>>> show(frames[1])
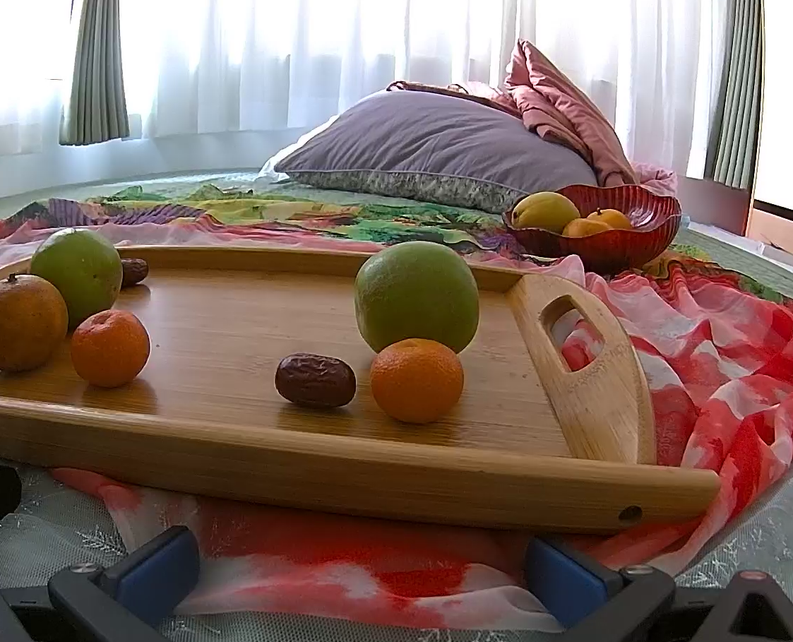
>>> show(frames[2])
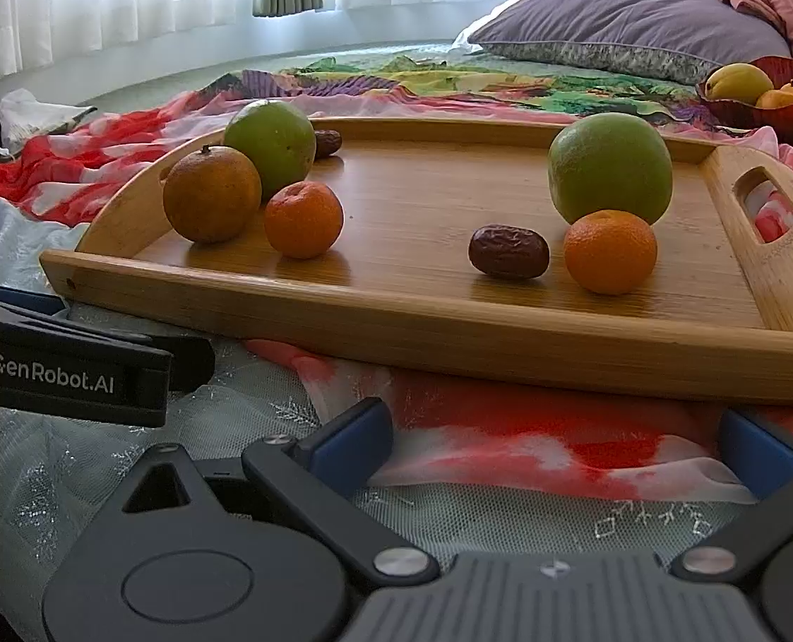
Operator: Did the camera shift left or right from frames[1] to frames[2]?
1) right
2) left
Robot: 2
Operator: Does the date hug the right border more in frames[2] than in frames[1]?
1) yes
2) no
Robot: 1
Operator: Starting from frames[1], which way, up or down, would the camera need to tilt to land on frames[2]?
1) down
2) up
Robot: 1
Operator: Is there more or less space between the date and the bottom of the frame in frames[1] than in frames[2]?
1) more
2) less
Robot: 2
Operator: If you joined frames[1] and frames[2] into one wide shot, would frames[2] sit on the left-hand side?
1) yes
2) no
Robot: 1
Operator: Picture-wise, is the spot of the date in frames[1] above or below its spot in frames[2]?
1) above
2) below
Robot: 2
